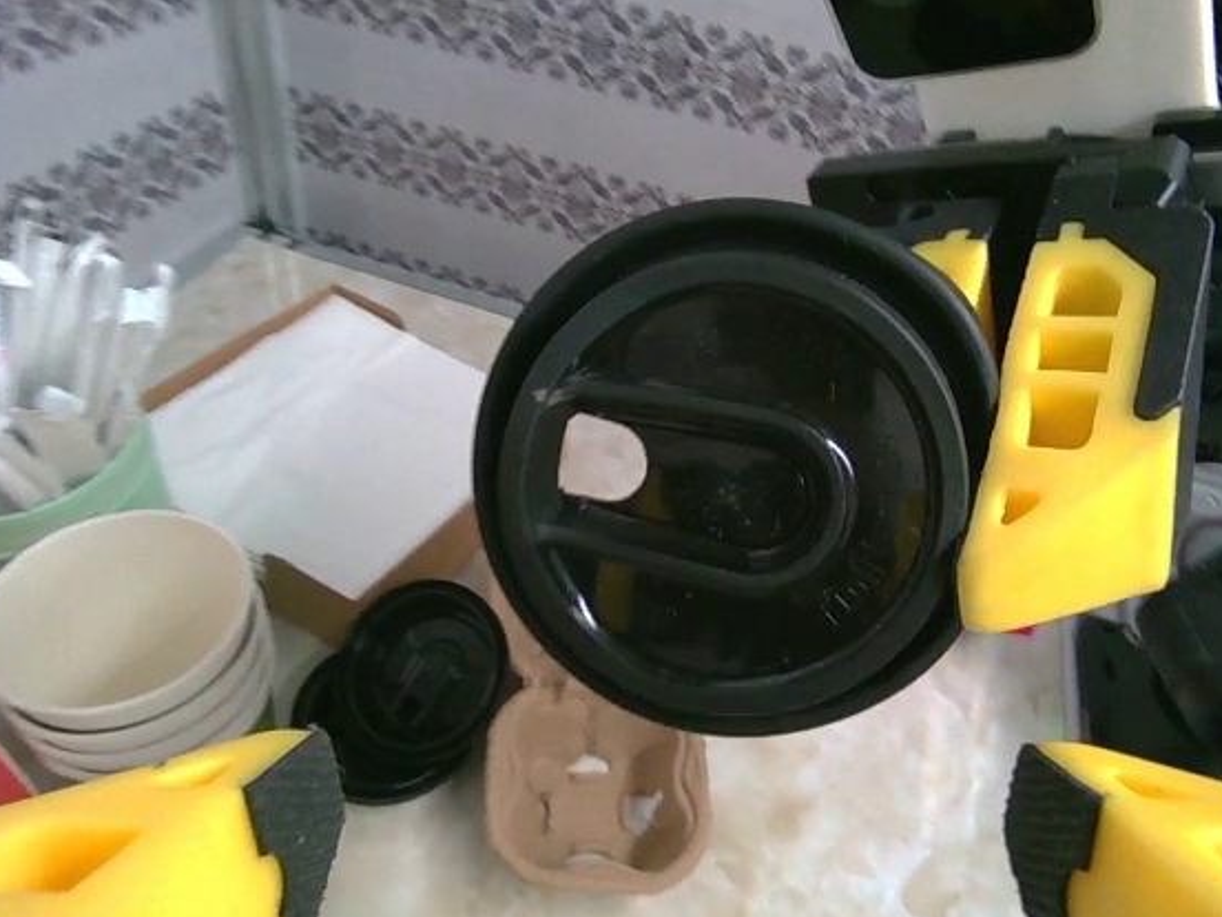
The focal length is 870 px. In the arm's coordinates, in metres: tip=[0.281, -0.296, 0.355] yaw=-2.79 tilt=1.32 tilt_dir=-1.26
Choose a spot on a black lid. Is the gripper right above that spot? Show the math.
Black lid: pixel (738, 468)
Spot straight below the gripper: below the picture
Offset right in the picture ≈ 0.010 m
Offset up in the picture ≈ 0.053 m
Picture right, in the arm's axes = (cos(yaw), sin(yaw)) = (cos(-2.79), sin(-2.79)) = (-0.939, -0.344)
Picture up, in the arm's axes = (-sin(yaw), cos(yaw)) = (0.344, -0.939)
Move = offset right * picture right + offset up * picture up = 0.010 * (-0.939, -0.344) + 0.053 * (0.344, -0.939) = (0.009, -0.053) m
Goal = tip + move = (0.281, -0.296) + (0.009, -0.053) = (0.290, -0.349) m
Length of the move = sqrt(0.009^2 + (-0.053)^2) = 0.054 m
Lined up (within 0.02 m)? 0.054 >= 0.02, so no
